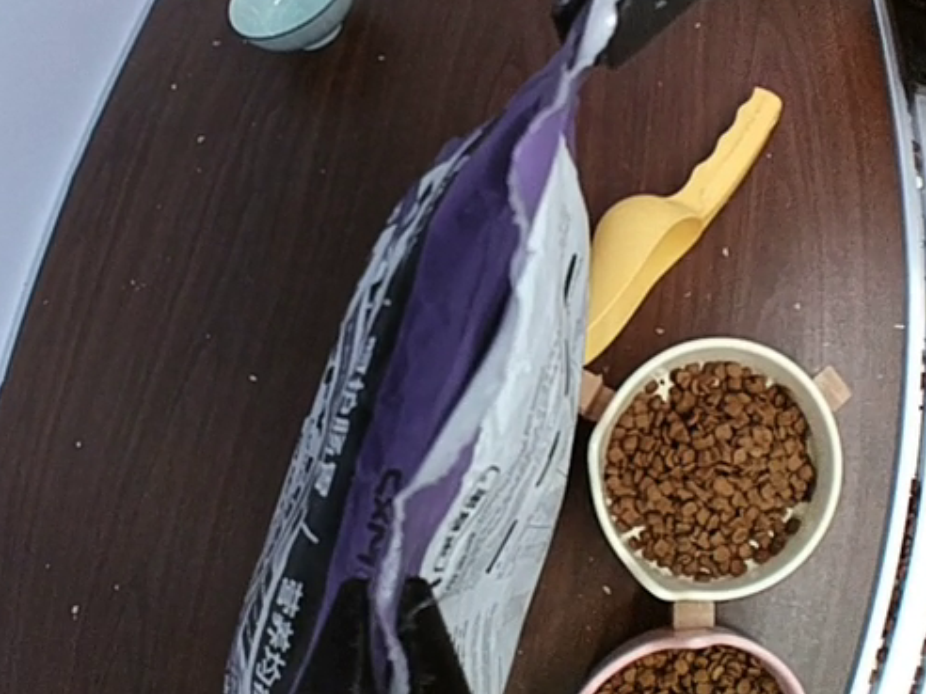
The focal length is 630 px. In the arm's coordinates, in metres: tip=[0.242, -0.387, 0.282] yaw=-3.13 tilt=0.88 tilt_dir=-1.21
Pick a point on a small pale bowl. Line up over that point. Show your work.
Small pale bowl: at (663, 638)
Going straight down, the gripper lands at: (564, 545)
Gap right in the image ≈ 0.051 m
Gap up in the image ≈ -0.047 m
Image right, in the arm's axes = (cos(yaw), sin(yaw)) = (cos(-3.13), sin(-3.13)) = (-1.000, -0.012)
Image up, in the arm's axes = (-sin(yaw), cos(yaw)) = (0.012, -1.000)
Move = gap right · image right + gap up · image up = 0.051 · (-1.000, -0.012) + (-0.047) · (0.012, -1.000) = (-0.052, 0.046) m
Goal = tip + move = (0.242, -0.387) + (-0.052, 0.046) = (0.190, -0.341) m
Length of the move = √((-0.052)² + 0.046²) = 0.069 m
Lined up already (within 0.02 m)? 0.069 ≥ 0.02, so no
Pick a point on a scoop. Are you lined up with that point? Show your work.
Scoop: at (646, 232)
Going straight down, the gripper lands at: (564, 545)
Gap right in the image ≈ 0.062 m
Gap up in the image ≈ 0.158 m
Image right, in the arm's axes = (cos(yaw), sin(yaw)) = (cos(-3.13), sin(-3.13)) = (-1.000, -0.012)
Image up, in the arm's axes = (-sin(yaw), cos(yaw)) = (0.012, -1.000)
Move = gap right · image right + gap up · image up = 0.062 · (-1.000, -0.012) + 0.158 · (0.012, -1.000) = (-0.060, -0.159) m
Goal = tip + move = (0.242, -0.387) + (-0.060, -0.159) = (0.182, -0.546) m
Length of the move = √((-0.060)² + (-0.159)²) = 0.170 m
Lined up (within 0.02 m)? 0.170 ≥ 0.02, so no
